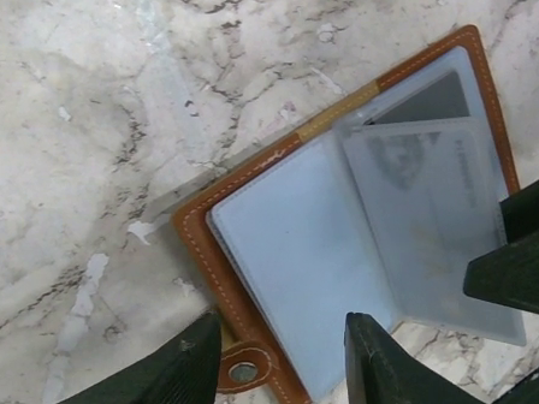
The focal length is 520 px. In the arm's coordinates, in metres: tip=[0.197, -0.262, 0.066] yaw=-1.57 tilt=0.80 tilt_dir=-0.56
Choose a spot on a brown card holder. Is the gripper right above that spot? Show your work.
Brown card holder: at (252, 348)
Spot straight below the gripper: (220, 283)
Gap right in the image ≈ 0.011 m
Gap up in the image ≈ -0.026 m
Image right, in the arm's axes = (cos(yaw), sin(yaw)) = (cos(-1.57), sin(-1.57)) = (0.001, -1.000)
Image up, in the arm's axes = (-sin(yaw), cos(yaw)) = (1.000, 0.001)
Move = gap right × image right + gap up × image up = 0.011 × (0.001, -1.000) + (-0.026) × (1.000, 0.001) = (-0.026, -0.011) m
New position = tip + move = (0.197, -0.262) + (-0.026, -0.011) = (0.171, -0.273) m
Length of the move = √((-0.026)² + (-0.011)²) = 0.028 m
Lined up (within 0.02 m)? 0.028 ≥ 0.02, so no
